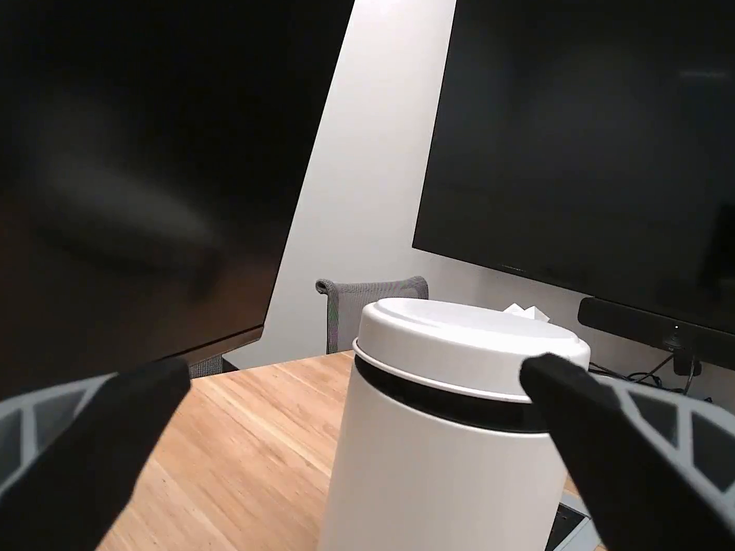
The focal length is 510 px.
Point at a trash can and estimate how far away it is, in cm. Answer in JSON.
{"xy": [448, 479], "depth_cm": 29.3}
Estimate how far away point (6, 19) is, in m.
0.165
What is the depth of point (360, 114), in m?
1.987
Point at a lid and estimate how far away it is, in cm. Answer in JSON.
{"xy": [448, 346], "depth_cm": 29.8}
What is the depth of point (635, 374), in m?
1.246
